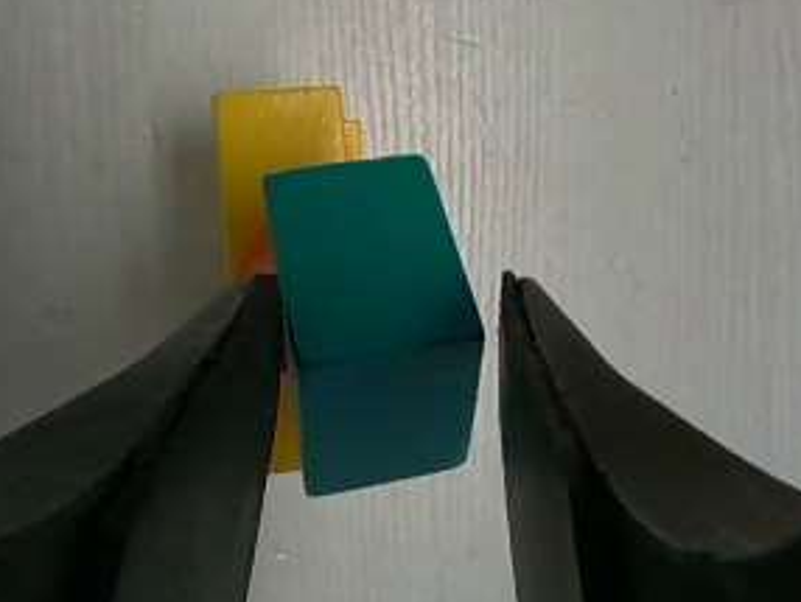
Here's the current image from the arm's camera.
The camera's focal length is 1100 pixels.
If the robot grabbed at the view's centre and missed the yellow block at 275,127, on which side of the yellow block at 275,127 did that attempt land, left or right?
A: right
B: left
A
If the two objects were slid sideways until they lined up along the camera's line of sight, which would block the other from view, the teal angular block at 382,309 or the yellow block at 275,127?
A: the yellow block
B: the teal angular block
B
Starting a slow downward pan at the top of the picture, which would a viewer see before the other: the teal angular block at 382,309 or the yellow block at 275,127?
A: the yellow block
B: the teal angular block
A
